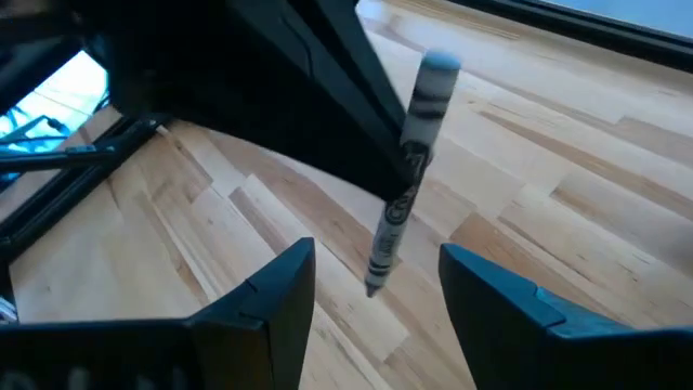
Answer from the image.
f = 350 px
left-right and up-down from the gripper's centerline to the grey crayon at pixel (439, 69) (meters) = right 0.008 and up 0.054
